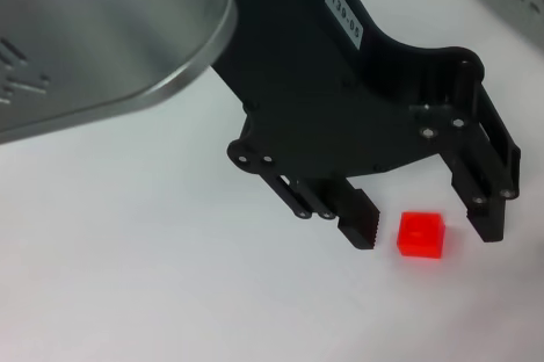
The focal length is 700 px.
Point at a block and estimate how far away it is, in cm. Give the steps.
Position in the image: (422, 233)
Opposite edges: (419, 258), (423, 212)
Span in the image = √((423 − 419)² + (258 − 212)²) = 46 px
Real span ≈ 1.8 cm
Distance = focal length × real span ÷ span in the image = 700 × 1.8 ÷ 46 = 27.4 cm
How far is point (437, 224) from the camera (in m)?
0.278
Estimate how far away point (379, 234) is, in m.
0.296
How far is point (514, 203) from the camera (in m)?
0.279
